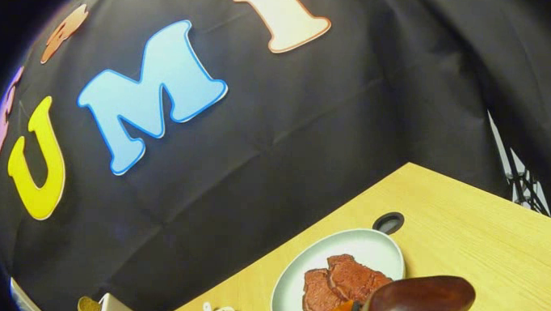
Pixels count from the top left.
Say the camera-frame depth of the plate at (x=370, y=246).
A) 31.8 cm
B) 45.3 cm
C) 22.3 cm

A

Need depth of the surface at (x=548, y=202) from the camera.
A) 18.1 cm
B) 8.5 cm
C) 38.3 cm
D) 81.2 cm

C

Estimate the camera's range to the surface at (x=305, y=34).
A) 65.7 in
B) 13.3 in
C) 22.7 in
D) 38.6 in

C

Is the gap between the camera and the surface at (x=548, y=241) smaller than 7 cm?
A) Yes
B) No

B

